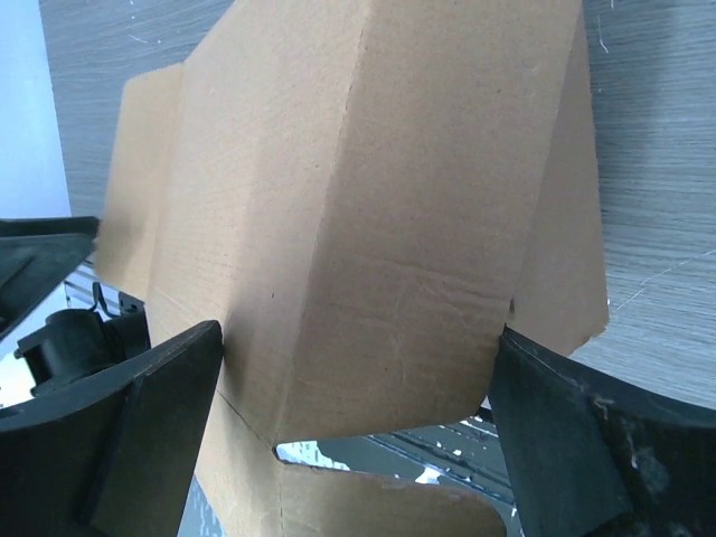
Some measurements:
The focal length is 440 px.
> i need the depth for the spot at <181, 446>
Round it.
0.12 metres, roughly.
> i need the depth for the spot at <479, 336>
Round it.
0.12 metres, roughly.
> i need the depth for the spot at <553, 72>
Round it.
0.12 metres, roughly.
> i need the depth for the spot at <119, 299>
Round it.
0.62 metres, roughly.
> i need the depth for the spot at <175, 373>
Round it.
0.11 metres, roughly.
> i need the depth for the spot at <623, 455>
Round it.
0.07 metres, roughly.
